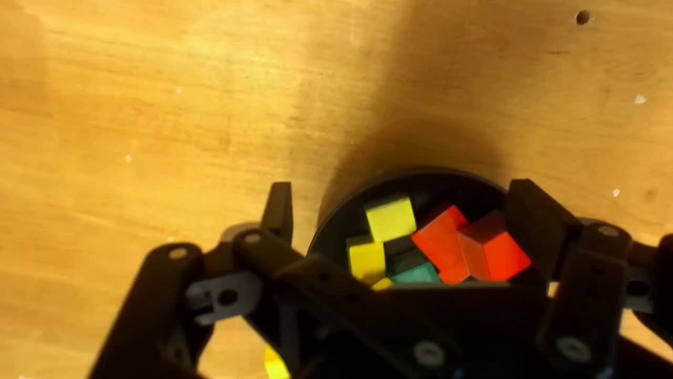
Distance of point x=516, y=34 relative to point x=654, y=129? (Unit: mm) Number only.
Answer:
127
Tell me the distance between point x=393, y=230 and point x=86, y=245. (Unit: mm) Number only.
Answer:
280
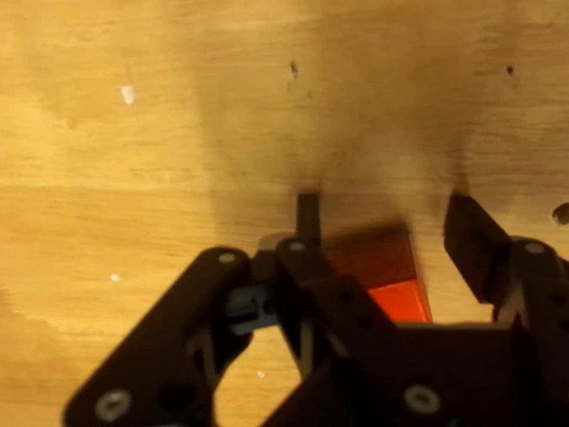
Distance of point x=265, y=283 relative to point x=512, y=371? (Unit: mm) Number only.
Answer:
61
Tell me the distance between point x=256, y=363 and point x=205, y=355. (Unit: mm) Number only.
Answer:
111
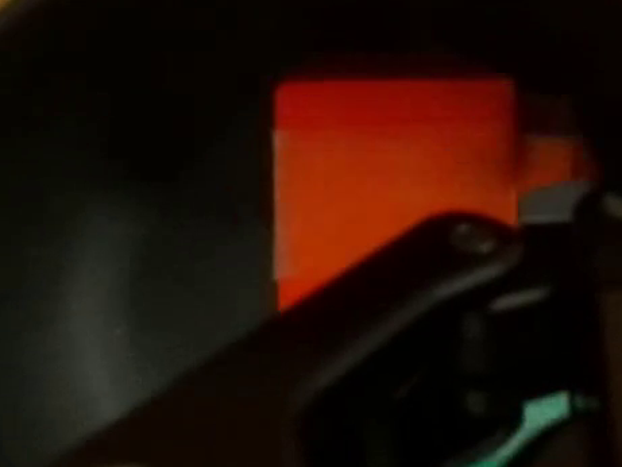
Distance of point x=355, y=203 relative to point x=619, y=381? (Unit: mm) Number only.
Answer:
90
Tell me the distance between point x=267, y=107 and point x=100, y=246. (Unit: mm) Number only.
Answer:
43
